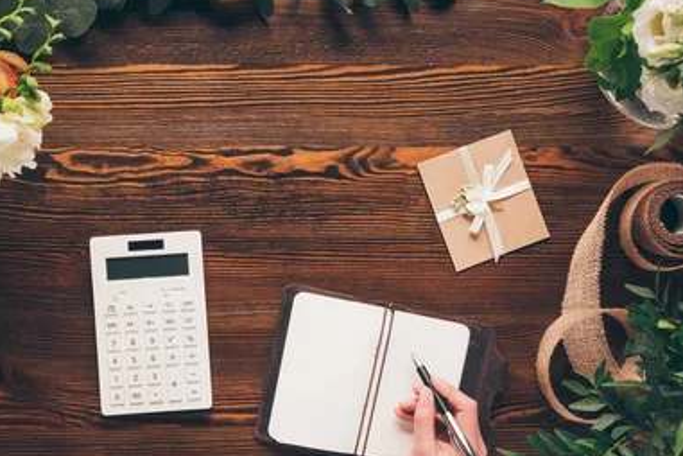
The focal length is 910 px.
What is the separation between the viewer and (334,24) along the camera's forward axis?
4.00ft

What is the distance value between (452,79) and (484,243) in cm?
22

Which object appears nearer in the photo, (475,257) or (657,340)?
(657,340)

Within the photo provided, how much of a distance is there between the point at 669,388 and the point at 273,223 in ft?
1.69

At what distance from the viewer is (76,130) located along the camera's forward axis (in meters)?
1.17

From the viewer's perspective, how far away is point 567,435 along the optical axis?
1021 mm

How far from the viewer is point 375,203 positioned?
47.9 inches

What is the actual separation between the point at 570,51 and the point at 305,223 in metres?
0.42

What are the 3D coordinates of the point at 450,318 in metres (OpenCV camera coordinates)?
(0.14, 0.12, 1.22)

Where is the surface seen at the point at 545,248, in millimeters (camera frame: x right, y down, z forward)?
(272, 28, 1243)

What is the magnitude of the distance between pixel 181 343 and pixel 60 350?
6.3 inches

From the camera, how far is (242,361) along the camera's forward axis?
1.18 metres

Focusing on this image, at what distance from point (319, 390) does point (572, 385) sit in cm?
32

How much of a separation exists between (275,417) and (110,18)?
56cm

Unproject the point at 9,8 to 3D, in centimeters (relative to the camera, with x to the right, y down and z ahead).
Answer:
(-40, -27, 109)

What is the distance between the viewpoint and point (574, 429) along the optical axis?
124cm

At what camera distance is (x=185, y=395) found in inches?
45.7

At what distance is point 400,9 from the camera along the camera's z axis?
1.23 m

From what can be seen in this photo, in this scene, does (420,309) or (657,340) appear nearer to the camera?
(657,340)

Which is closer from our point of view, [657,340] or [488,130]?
[657,340]

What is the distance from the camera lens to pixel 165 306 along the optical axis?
1.16 meters
